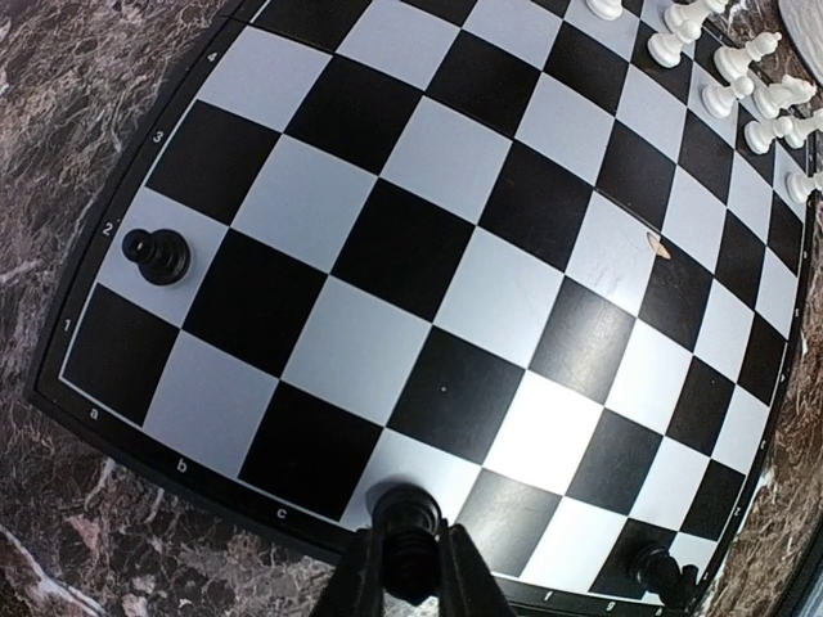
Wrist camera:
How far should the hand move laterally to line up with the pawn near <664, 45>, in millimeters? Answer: Right by 104 mm.
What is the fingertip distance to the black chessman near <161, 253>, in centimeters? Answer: 9.6 cm.
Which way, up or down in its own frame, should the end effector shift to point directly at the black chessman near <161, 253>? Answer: Up.
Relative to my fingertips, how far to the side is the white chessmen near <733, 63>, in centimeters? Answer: Right by 15.1 cm.
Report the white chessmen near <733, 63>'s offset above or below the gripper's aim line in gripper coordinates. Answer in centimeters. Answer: Up by 13.4 cm.
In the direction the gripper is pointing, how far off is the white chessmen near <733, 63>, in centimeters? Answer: 11.4 cm.
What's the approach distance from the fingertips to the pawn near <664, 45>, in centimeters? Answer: 10.5 cm.
